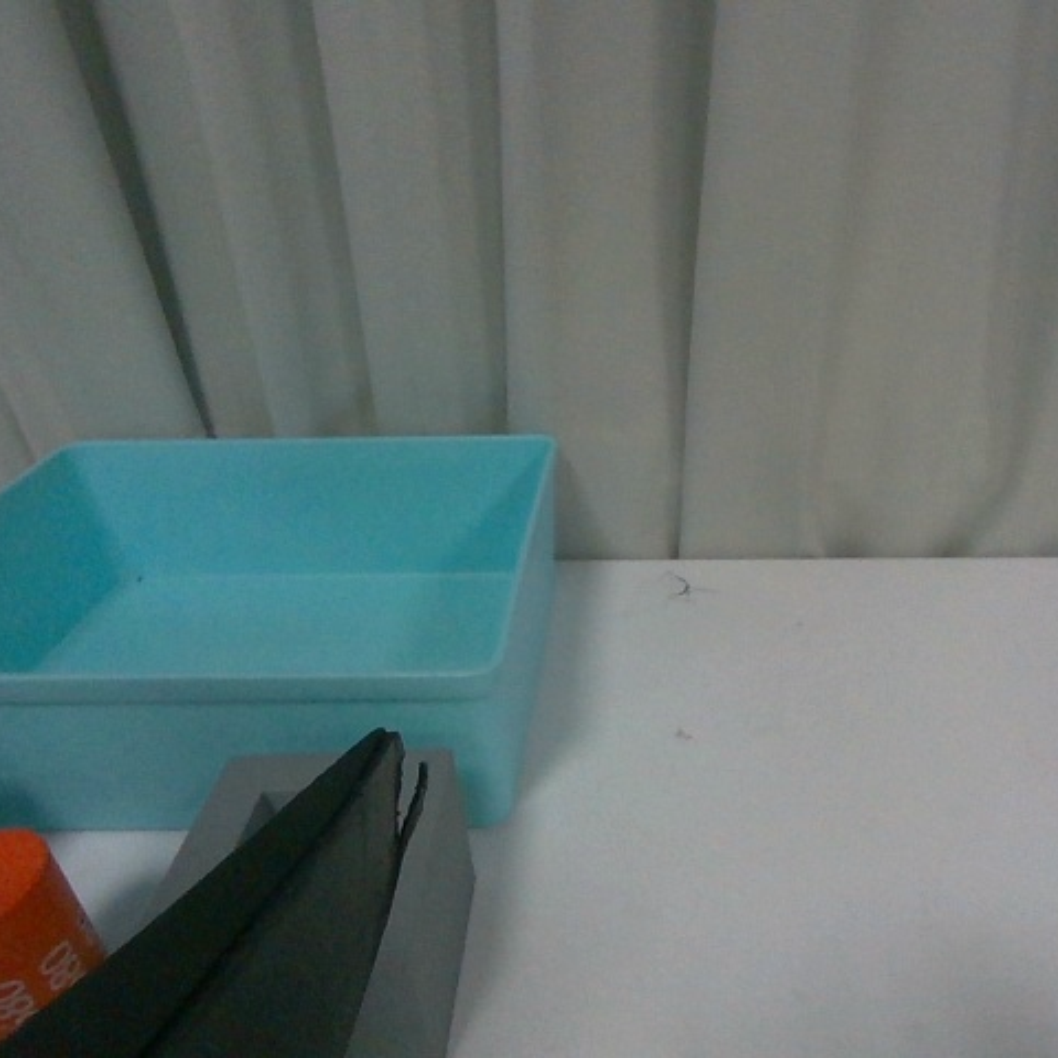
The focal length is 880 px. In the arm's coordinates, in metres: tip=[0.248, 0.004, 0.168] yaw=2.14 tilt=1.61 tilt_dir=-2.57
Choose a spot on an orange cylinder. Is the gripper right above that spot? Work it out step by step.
Orange cylinder: pixel (20, 937)
Spot straight below the gripper: below the image
Offset right in the image ~ -0.226 m
Offset up in the image ~ 0.121 m
Image right, in the arm's axes = (cos(yaw), sin(yaw)) = (cos(2.14), sin(2.14)) = (-0.539, 0.842)
Image up, in the arm's axes = (-sin(yaw), cos(yaw)) = (-0.842, -0.539)
Move = offset right * image right + offset up * image up = -0.226 * (-0.539, 0.842) + 0.121 * (-0.842, -0.539) = (0.020, -0.256) m
New position = tip + move = (0.248, 0.004) + (0.020, -0.256) = (0.268, -0.252) m
Length of the move = sqrt(0.020**2 + (-0.256)**2) = 0.257 m
Lined up (within 0.02 m)? 0.257 >= 0.02, so no
